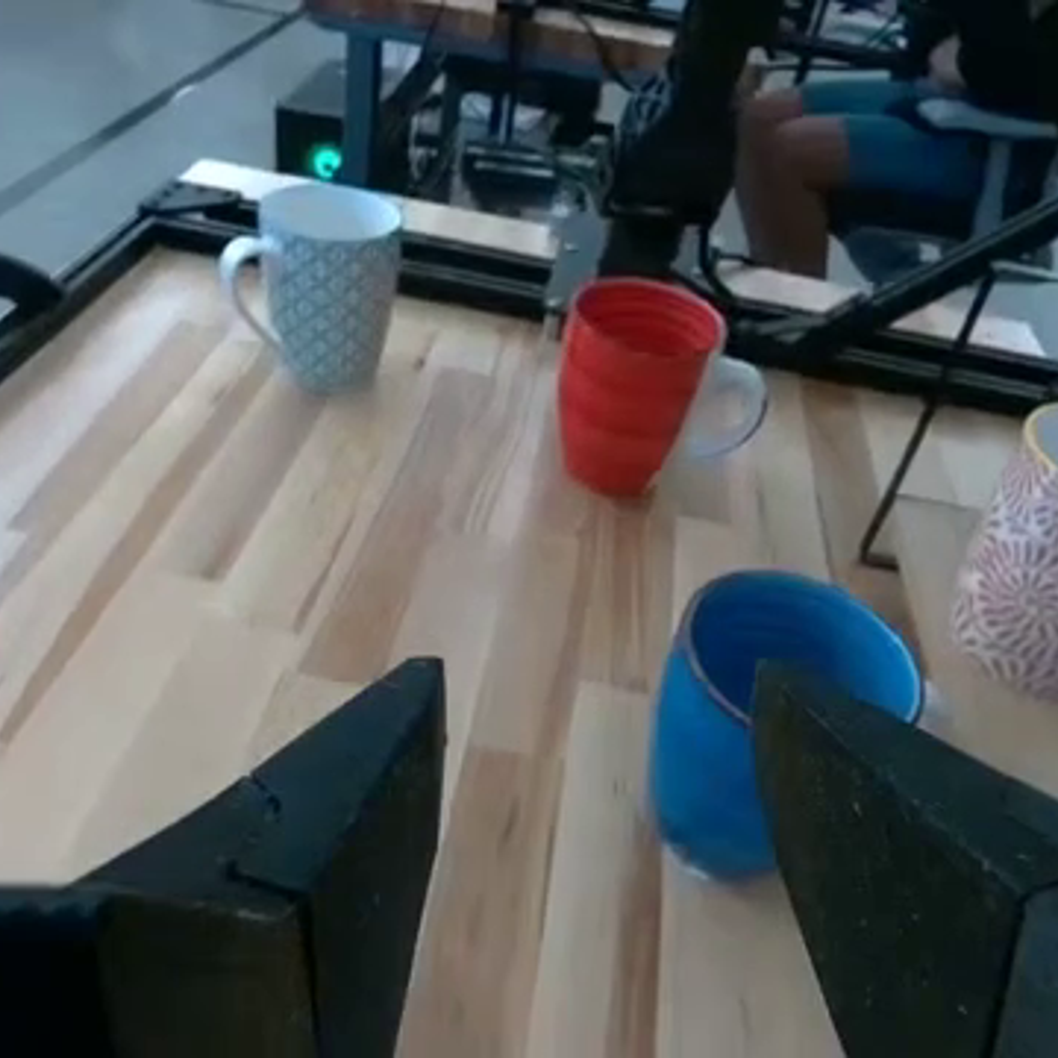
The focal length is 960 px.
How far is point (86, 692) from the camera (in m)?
0.405
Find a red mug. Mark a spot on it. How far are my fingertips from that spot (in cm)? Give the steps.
Where the fingertips would meet: at (614, 703), depth ≈ 11.0 cm
Red mug: at (642, 362), depth ≈ 49.2 cm
Forward = object depth - fingertip depth = 49.2 - 11.0 = 38.2 cm
Right of the fingertips ≈ 4.9 cm
Down from the fingertips ≈ -10.9 cm
Straight-line distance = √(forward² + right² + down²) = √(38.2² + 4.9² + (-10.9)²) = 40.0 cm
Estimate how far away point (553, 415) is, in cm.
62.5
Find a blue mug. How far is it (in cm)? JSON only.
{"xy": [765, 615], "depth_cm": 37.3}
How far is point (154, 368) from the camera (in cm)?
59.8
